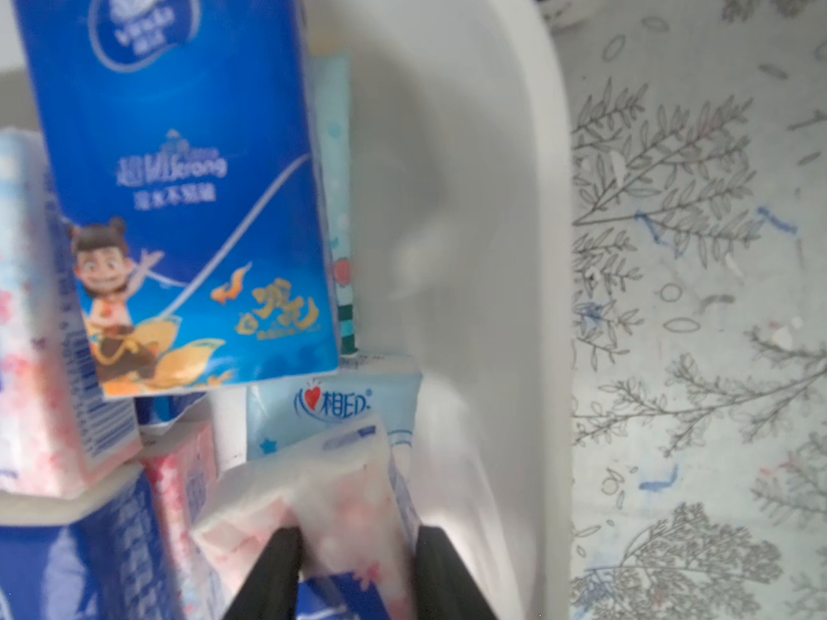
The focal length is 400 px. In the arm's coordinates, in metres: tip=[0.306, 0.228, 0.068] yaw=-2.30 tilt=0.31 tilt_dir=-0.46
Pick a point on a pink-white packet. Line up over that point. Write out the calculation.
Pink-white packet: at (324, 494)
Where the gripper would land: (360, 549)
Error right in the image: about -0.008 m
Error up in the image: about 0.017 m
Image right, in the arm's axes = (cos(yaw), sin(yaw)) = (cos(-2.30), sin(-2.30)) = (-0.666, -0.746)
Image up, in the arm's axes = (-sin(yaw), cos(yaw)) = (0.746, -0.666)
Move = error right * image right + error up * image up = -0.008 * (-0.666, -0.746) + 0.017 * (0.746, -0.666) = (0.018, -0.005) m
New position = tip + move = (0.306, 0.228) + (0.018, -0.005) = (0.324, 0.223) m
Length of the move = sqrt(0.018^2 + (-0.005)^2) = 0.019 m
Lined up to begin with (within 0.02 m)? 0.019 < 0.02, so yes
